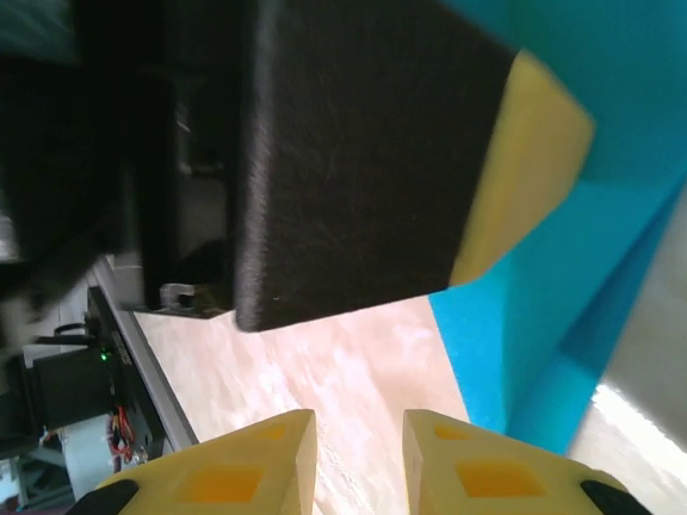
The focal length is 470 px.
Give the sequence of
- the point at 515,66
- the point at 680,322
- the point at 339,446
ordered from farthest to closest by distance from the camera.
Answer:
the point at 339,446, the point at 680,322, the point at 515,66

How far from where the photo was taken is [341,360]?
170 millimetres

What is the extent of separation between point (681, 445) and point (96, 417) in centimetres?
44.1

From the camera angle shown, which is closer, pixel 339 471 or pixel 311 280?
pixel 311 280

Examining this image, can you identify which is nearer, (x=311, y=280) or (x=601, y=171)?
(x=311, y=280)

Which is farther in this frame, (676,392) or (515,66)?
(676,392)

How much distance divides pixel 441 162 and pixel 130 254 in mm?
44

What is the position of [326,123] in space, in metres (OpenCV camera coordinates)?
(-0.002, -0.015, 0.051)

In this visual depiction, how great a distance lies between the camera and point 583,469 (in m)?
0.065

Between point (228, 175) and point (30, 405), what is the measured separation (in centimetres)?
40.0

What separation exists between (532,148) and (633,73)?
4.1cm

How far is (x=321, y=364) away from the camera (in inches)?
7.10

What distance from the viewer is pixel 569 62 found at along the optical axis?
9.6 centimetres

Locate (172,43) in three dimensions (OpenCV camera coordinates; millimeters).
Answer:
(-18, -23, 51)

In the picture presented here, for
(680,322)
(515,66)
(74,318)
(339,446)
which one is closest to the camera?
(515,66)

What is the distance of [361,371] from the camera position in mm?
162

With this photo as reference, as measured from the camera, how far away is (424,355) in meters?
0.139

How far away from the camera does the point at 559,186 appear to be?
0.273 ft

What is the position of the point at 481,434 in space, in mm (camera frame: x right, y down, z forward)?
(23, 29, 77)

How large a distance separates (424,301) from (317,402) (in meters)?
0.075

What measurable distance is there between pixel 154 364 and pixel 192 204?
13.52 inches

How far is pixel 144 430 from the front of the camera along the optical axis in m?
0.361

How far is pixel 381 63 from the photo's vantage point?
49 millimetres
